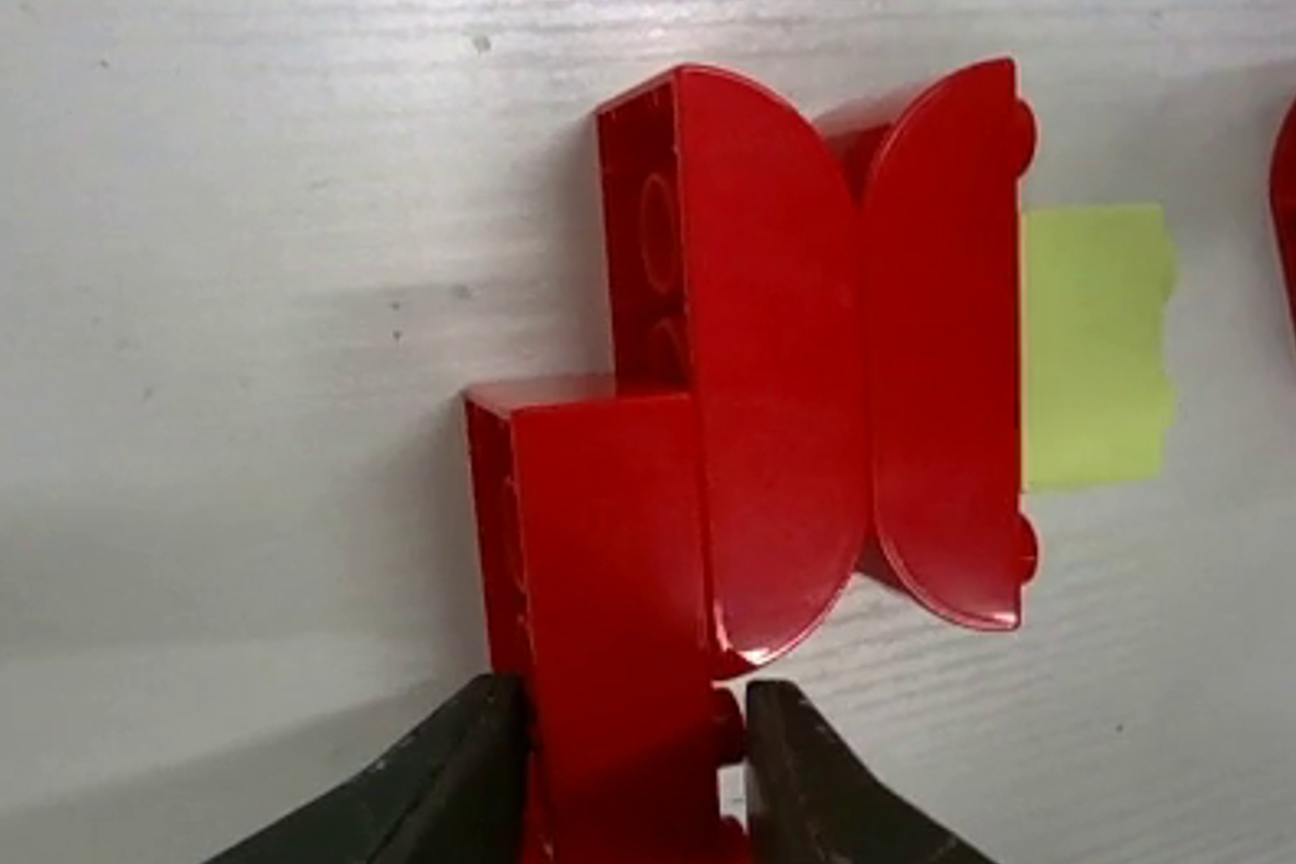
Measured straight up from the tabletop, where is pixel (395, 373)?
0.000 m.
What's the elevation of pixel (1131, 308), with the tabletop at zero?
0.030 m.
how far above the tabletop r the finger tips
0.018 m.
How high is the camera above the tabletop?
0.155 m.
